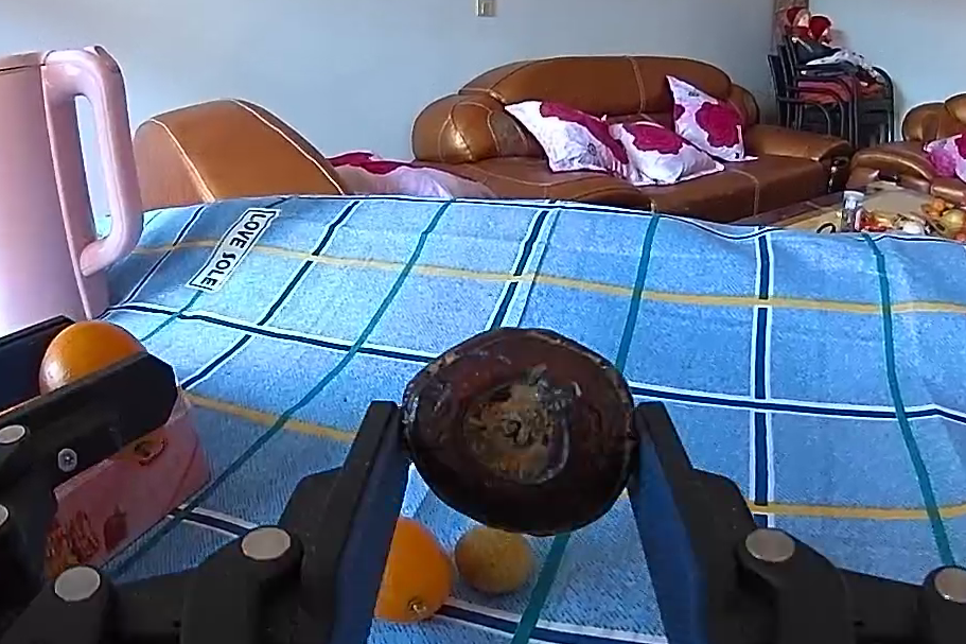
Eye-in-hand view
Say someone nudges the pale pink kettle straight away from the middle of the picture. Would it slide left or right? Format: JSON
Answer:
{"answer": "left"}
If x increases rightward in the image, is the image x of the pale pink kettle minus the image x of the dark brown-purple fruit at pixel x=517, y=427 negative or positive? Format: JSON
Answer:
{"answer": "negative"}
